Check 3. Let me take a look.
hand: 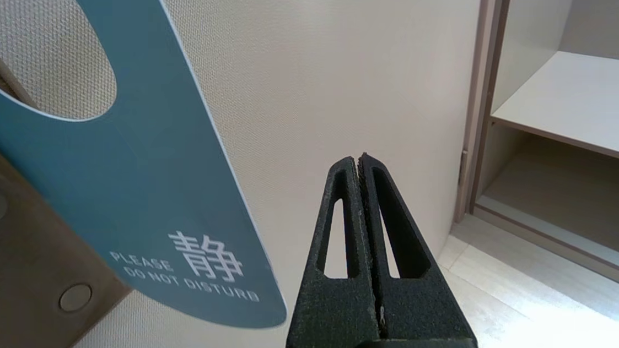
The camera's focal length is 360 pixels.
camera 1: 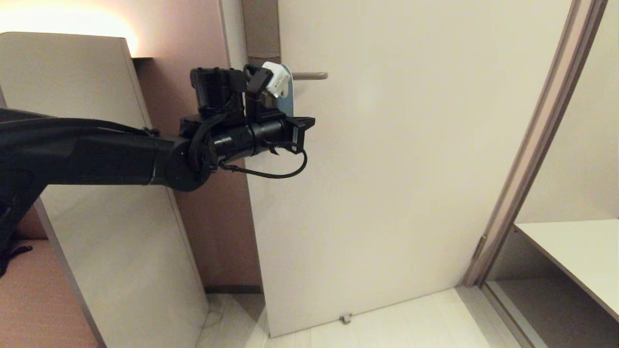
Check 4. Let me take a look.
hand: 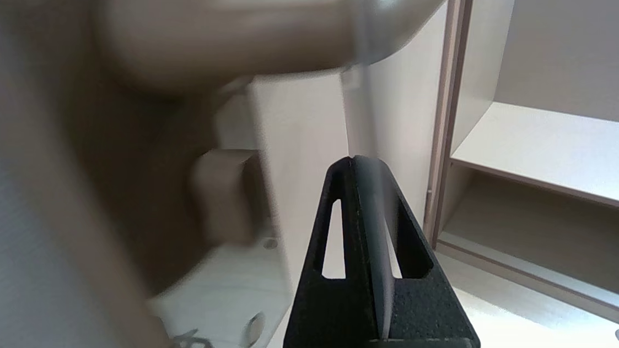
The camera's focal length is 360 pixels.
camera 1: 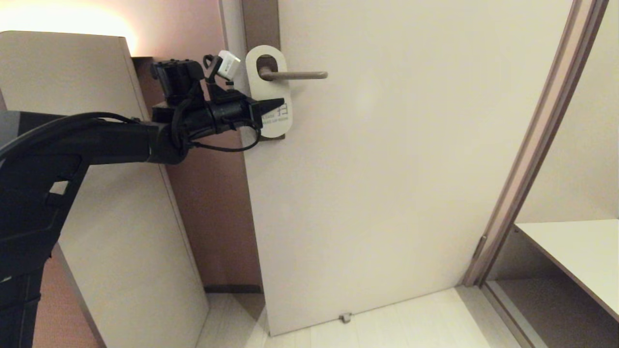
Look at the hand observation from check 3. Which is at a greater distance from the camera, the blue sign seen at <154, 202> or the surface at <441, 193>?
The surface at <441, 193>.

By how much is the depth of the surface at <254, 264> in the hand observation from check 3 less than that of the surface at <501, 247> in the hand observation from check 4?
98.3 cm.

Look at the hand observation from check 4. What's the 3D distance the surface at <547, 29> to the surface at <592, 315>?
About 86.6 cm.

